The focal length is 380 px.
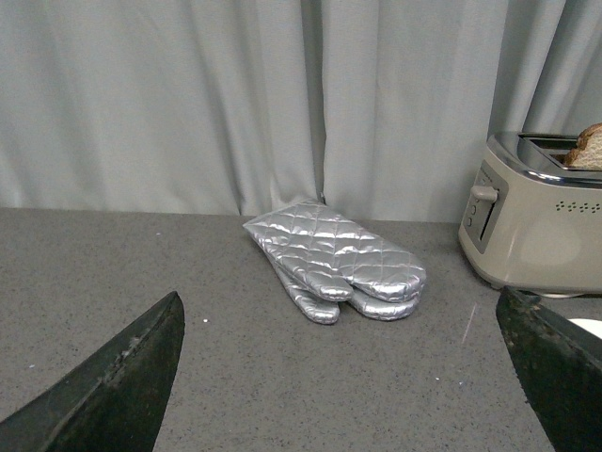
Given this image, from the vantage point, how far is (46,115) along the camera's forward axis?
60.2 centimetres

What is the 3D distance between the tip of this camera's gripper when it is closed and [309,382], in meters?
0.33

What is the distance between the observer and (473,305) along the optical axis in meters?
0.51

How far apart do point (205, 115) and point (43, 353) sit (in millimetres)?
391

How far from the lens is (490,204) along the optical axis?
19.91 inches

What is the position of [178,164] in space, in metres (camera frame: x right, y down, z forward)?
(-0.209, -0.115, 0.641)

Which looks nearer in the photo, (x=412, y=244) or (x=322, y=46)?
(x=322, y=46)

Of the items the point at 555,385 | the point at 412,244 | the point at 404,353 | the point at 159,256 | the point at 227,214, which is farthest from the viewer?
the point at 227,214

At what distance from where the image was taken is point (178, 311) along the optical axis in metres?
0.09

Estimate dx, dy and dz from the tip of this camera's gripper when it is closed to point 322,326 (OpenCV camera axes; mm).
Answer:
(17, 101, 371)

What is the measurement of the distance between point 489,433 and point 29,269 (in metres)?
0.63

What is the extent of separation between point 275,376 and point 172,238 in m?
0.32

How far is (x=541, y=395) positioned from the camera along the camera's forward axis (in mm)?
83

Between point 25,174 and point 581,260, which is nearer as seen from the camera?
point 581,260

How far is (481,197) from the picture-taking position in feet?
1.65

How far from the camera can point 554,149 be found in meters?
0.53

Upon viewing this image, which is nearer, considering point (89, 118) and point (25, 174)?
point (89, 118)

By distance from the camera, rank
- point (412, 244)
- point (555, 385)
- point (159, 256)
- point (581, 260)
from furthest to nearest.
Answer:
1. point (412, 244)
2. point (159, 256)
3. point (581, 260)
4. point (555, 385)

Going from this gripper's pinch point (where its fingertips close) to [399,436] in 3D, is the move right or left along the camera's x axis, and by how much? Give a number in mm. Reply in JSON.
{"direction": "right", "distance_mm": 84}

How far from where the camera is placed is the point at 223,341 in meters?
0.45

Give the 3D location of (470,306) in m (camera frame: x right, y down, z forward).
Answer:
(0.232, 0.102, 0.509)

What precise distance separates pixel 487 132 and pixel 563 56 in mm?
139

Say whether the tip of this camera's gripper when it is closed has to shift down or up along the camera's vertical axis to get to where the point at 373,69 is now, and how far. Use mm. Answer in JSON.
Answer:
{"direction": "up", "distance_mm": 251}

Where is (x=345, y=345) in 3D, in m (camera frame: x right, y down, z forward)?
(0.054, 0.136, 0.449)

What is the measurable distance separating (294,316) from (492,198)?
11.90 inches

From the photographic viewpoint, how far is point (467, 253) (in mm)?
573

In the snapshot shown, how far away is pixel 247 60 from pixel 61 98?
0.999 feet
